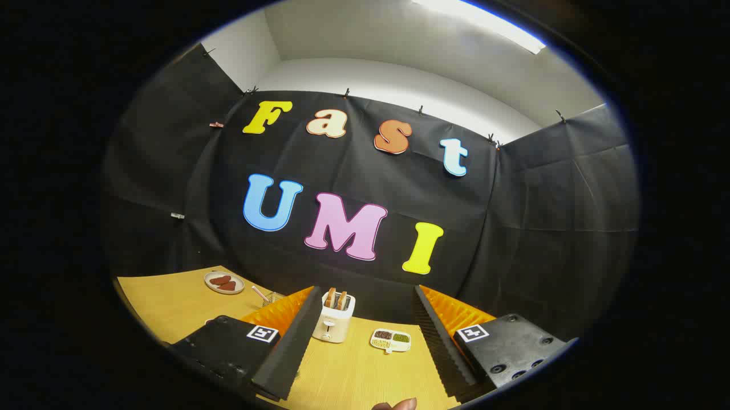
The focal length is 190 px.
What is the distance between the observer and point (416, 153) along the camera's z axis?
951 mm

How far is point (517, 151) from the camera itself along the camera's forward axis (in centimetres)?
88.5

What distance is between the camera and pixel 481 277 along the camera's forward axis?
33.31 inches

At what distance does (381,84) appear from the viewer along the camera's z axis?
42.81 inches

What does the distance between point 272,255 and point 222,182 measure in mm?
588

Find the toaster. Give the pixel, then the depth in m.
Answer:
(334,319), 0.489 m

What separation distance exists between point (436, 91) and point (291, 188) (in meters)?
1.37

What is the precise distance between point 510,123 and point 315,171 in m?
1.74

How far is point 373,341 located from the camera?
0.55 meters

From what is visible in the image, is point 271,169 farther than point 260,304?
Yes

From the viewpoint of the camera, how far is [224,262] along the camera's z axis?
0.81m

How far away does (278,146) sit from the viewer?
891 millimetres

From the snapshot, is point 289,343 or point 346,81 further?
point 346,81

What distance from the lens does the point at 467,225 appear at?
0.92 meters

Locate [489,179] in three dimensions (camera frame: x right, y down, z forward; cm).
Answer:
(73.6, -23.6, 96.9)

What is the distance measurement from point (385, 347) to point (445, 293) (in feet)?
1.63

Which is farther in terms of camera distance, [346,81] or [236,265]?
[346,81]

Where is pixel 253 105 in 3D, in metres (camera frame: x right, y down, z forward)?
(-0.831, -0.878, 0.923)
